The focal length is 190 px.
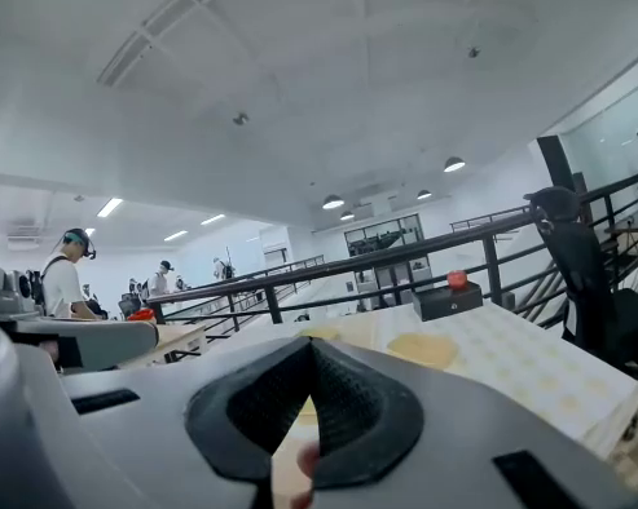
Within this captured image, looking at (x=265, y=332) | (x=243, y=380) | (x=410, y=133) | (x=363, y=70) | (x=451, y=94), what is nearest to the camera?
(x=243, y=380)

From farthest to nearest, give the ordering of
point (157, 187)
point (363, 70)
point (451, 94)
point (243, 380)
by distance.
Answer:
point (451, 94) > point (363, 70) > point (157, 187) > point (243, 380)

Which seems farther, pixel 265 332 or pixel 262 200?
pixel 262 200

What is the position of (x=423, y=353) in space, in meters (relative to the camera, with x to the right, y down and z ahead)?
(0.289, 0.276, 0.481)

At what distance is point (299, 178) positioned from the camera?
16.065 ft

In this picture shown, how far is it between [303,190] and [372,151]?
7.193 ft

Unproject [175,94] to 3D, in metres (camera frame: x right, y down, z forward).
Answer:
(-1.956, -2.158, 1.788)

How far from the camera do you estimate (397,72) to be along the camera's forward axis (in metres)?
2.350

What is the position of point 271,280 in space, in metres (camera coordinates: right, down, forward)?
(-0.318, 0.179, 1.278)

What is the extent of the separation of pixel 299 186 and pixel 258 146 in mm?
1982

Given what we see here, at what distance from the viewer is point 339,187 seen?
5.887 meters

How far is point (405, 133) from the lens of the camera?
391.1cm

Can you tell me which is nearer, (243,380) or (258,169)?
(243,380)

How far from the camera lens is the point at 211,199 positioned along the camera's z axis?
281.5cm

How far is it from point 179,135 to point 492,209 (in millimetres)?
7074

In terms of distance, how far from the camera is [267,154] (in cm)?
368.5

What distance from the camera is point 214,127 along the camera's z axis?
260.0 centimetres

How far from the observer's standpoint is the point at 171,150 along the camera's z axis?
2038 millimetres

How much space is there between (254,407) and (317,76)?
11.458 feet

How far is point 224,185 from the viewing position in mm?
3027

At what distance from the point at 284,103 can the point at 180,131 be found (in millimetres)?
1658

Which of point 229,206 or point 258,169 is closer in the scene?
point 229,206

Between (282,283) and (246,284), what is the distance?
287 millimetres
